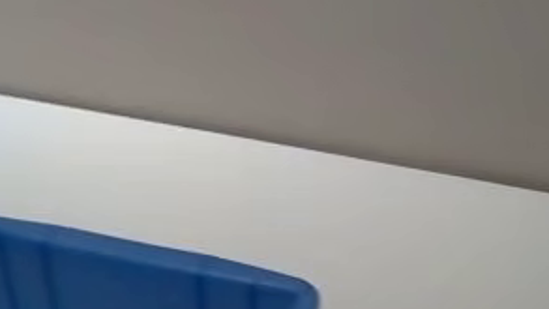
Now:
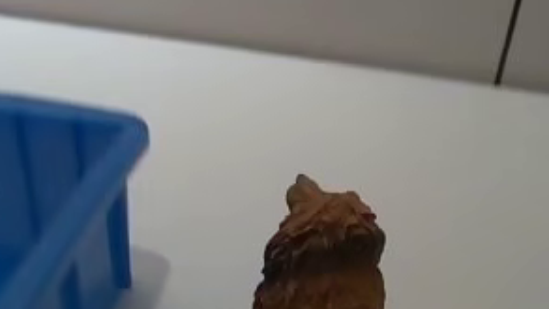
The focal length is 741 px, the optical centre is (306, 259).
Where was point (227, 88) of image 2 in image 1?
[372, 209]
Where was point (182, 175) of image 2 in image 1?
[332, 306]
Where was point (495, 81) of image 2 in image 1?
out of view
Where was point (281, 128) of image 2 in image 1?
[426, 256]
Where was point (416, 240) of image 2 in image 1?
out of view
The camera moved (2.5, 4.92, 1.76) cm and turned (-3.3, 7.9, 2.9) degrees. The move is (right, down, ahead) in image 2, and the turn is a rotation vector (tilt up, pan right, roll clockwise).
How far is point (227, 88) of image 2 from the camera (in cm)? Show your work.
In image 1: (372, 209)
Lens distortion: small
Corrected for the turn = (372, 209) rotated by (3.3, -7.9, -2.9) degrees = (266, 165)
Shift in y = 165 - 88 = 77 px
Pixels from centre = 165 - 259 = -94 px
Depth = (focal length * move down - pixels from centre * move ahead) / shift = (741 * 4.92 - (-94) * 1.76) / 77 = (3645.72 - (-165.44)) / 77 = 3811.16 / 77 = 49.5 cm
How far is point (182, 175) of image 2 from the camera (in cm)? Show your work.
In image 1: (332, 306)
Lens distortion: small
Corrected for the turn = (332, 306) rotated by (3.3, -7.9, -2.9) degrees = (231, 265)
Shift in y = 265 - 175 = 90 px
Pixels from centre = 265 - 259 = 6 px
Depth = (focal length * move down - pixels from centre * move ahead) / shift = (741 * 4.92 - 6 * 1.76) / 90 = (3645.72 - 10.56) / 90 = 3635.16 / 90 = 40.4 cm
